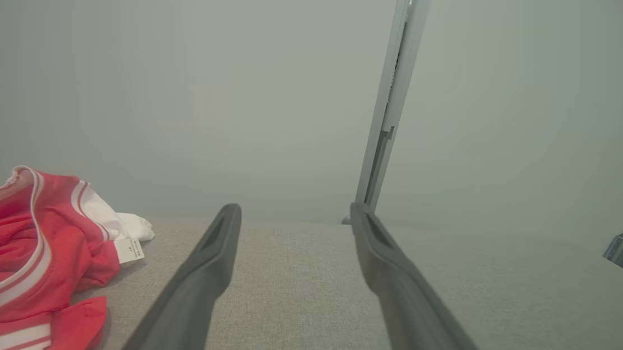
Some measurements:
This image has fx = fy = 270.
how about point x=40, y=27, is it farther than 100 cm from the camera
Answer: No.
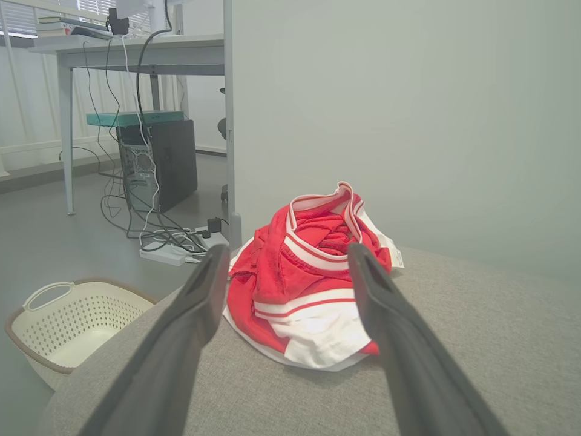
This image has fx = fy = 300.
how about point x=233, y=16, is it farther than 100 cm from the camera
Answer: No.
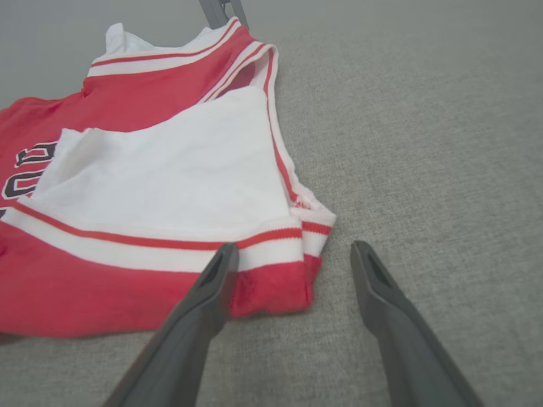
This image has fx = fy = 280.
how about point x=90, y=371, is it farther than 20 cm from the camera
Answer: No.
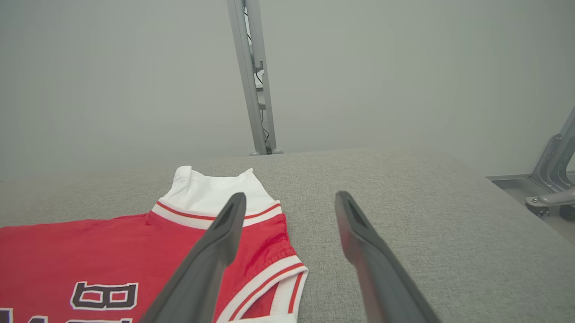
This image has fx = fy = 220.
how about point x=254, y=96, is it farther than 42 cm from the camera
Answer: Yes.
